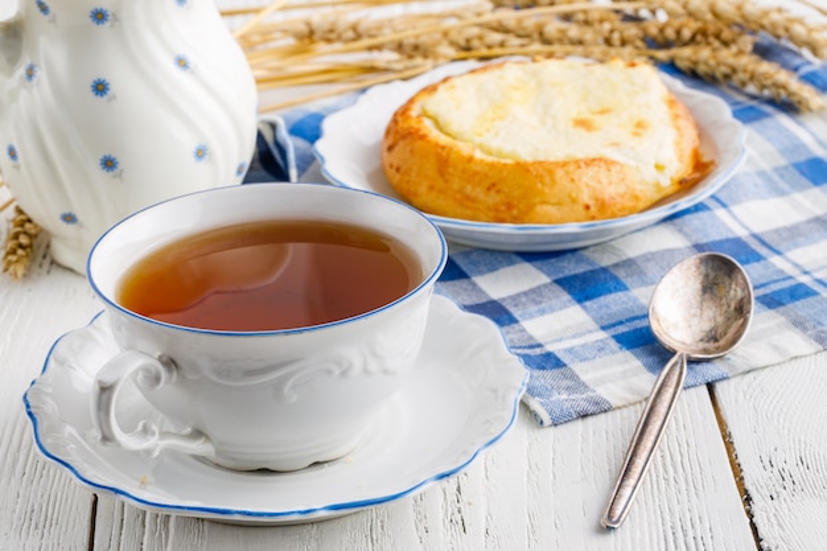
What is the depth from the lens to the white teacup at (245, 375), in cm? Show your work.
Edges: (86, 262), (446, 262)
Real size across the view: about 10.3 cm
Apparent size = 446 - 86 = 360 px
Focal length: about 2260 px
Distance = focal length * real size / apparent size = 2260 * 10.3 / 360 = 64.7 cm
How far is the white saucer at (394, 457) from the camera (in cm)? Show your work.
Edges: (25, 410), (528, 381)
Real size across the view: about 14.8 cm
Apparent size = sqrt((528 - 25)^2 + (410 - 381)^2) = 504 px
Distance = focal length * real size / apparent size = 2260 * 14.8 / 504 = 66.4 cm
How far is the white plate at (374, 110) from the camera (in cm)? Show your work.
Edges: (316, 144), (736, 172)
Real size across the view: about 15.5 cm
Apparent size = sqrt((736 - 316)^2 + (172 - 144)^2) = 421 px
Distance = focal length * real size / apparent size = 2260 * 15.5 / 421 = 83.2 cm
